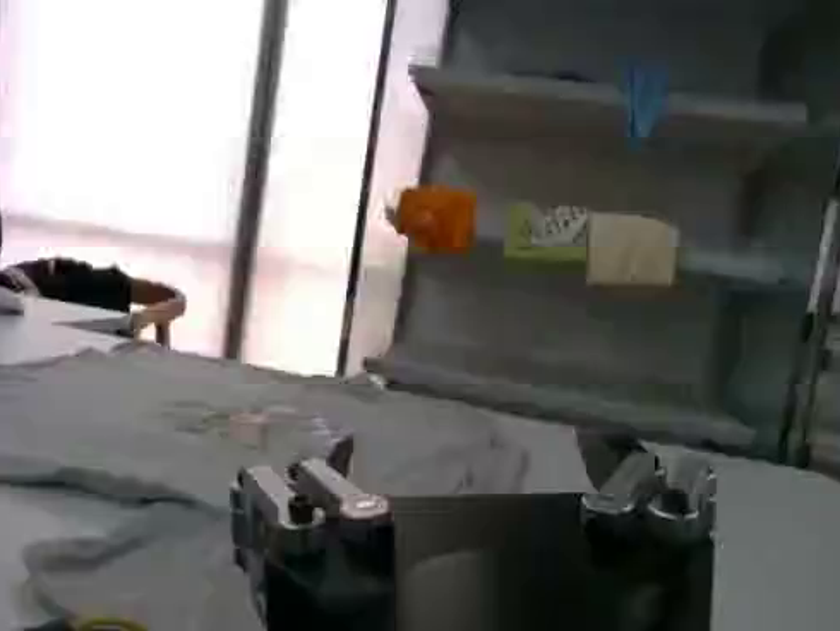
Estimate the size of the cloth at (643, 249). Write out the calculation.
Physical size ≈ 19.0 cm
Opposite edges: (588, 248), (675, 251)
Apparent size = sqrt((675 - 588)^2 + (251 - 248)^2) = 87 px
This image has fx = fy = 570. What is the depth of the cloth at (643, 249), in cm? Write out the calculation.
Distance from the camera = focal length * physical size / apparent size = 570 * 19.0 / 87 = 124.5 cm
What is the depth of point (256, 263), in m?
2.07
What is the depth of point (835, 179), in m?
1.08
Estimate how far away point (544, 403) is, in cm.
129.4
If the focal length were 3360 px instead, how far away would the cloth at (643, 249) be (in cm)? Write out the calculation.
Distance from the camera = focal length * physical size / apparent size = 3360 * 19.0 / 87 = 733.8 cm
